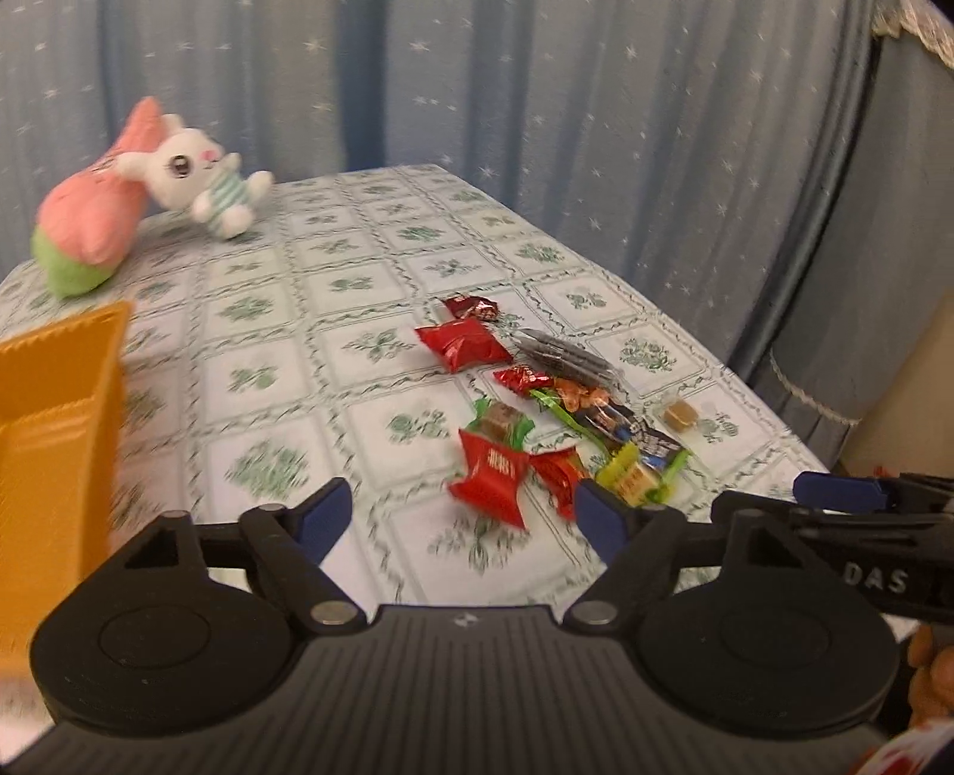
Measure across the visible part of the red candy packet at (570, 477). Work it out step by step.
Real size ≈ 2.4 cm
Endpoints: (549, 490), (585, 469)
Size in pixels = √((585 − 549)² + (490 − 469)²) = 42 px
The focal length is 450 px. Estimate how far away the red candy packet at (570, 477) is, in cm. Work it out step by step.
Depth = focal length × real size / size in pixels = 450 × 2.4 / 42 = 25.7 cm
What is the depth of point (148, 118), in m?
0.35
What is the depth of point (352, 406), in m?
0.29
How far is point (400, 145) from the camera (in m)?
0.72
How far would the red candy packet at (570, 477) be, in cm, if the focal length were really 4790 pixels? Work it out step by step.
Depth = focal length × real size / size in pixels = 4790 × 2.4 / 42 = 273.7 cm
